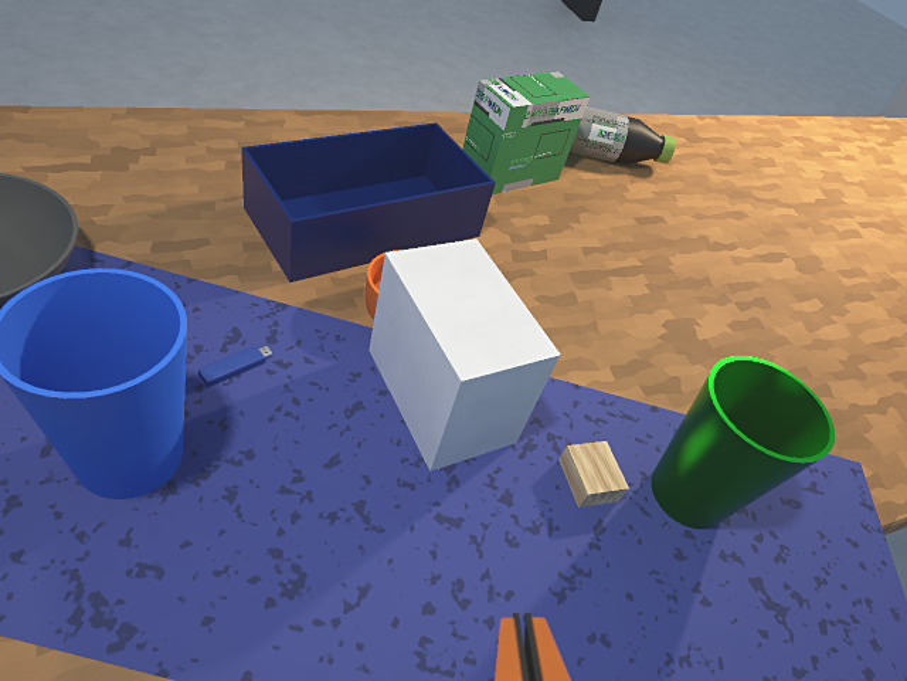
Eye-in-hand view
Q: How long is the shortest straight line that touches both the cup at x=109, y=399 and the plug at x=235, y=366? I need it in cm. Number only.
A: 3.4
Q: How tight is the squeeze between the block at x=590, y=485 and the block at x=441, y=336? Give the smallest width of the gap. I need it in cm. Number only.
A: 3.1
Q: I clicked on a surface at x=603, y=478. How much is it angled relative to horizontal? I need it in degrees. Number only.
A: 0
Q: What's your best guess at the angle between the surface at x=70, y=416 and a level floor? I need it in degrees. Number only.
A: 84
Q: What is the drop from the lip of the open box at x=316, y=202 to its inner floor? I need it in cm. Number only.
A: 5.6
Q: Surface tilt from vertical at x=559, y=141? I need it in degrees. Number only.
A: 0
